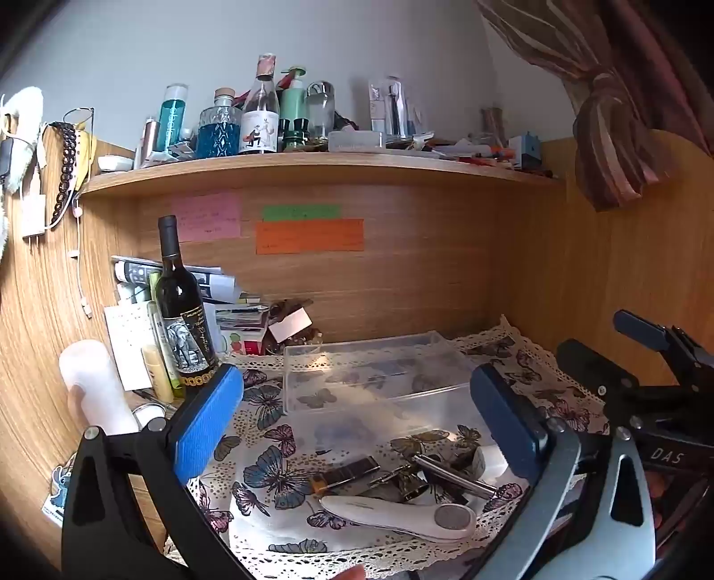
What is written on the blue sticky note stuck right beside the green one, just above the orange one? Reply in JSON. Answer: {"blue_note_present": false, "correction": "The note beside the green one is pink, not blue, and its writing is too faint to read."}
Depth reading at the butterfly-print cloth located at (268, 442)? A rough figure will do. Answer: About 291 mm.
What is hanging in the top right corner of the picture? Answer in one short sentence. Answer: It is a striped brownish curtain tied in a knot.
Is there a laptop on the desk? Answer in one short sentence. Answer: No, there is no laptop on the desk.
